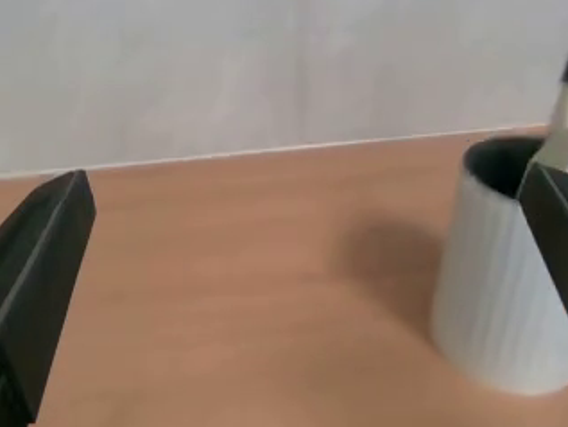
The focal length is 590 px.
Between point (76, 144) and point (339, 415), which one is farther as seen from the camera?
point (76, 144)

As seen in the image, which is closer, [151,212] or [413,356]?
[413,356]

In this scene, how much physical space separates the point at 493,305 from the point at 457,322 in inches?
1.99

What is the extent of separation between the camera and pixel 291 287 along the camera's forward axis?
690mm

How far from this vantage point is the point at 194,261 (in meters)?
0.733

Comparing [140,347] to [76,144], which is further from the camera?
[76,144]

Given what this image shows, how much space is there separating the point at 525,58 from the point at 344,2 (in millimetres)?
353

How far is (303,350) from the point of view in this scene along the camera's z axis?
60.6cm

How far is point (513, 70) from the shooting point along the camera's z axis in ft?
3.369

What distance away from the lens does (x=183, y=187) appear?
895mm

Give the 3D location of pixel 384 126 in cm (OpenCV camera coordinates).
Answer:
(17.4, -15.3, 103.2)

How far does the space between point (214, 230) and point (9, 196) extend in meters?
0.314

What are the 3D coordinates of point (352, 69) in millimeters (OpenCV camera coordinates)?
(110, -236, 958)

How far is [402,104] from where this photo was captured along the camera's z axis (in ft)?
3.327

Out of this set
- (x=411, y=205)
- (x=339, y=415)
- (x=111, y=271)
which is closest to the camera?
(x=339, y=415)

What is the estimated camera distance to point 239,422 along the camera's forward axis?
530 mm

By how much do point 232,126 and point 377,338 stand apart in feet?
1.574

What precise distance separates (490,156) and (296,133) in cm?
49.7

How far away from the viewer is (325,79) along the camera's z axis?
37.72 inches

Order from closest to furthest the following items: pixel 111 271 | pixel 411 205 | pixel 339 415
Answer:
pixel 339 415 < pixel 111 271 < pixel 411 205

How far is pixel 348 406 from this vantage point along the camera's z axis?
0.547 metres

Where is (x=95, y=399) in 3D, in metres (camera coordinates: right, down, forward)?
(-0.180, 0.177, 0.549)

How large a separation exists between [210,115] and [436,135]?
16.21 inches
